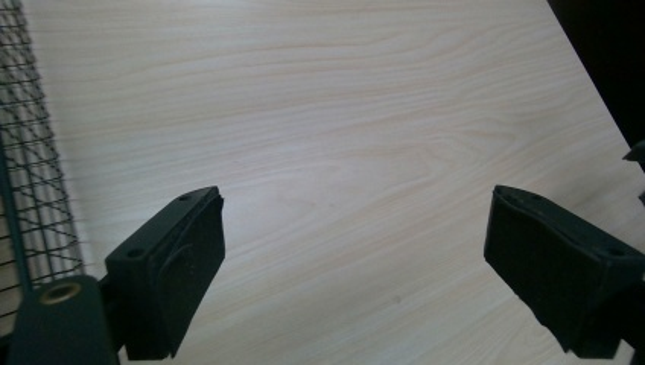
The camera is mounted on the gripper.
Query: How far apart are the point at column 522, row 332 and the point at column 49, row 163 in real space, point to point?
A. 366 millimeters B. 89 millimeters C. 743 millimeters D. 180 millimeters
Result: A
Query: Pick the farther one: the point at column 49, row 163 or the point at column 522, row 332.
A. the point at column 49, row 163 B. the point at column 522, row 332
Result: B
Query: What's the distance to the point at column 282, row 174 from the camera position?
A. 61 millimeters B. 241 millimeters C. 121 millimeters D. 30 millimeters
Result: B
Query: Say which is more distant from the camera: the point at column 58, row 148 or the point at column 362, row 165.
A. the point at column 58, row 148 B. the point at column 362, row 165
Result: B
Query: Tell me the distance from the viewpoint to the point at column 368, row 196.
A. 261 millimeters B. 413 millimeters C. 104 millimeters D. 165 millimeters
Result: A
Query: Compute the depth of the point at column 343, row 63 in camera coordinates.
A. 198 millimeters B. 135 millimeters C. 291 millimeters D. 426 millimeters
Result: C
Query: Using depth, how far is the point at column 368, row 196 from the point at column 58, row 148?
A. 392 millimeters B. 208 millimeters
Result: B
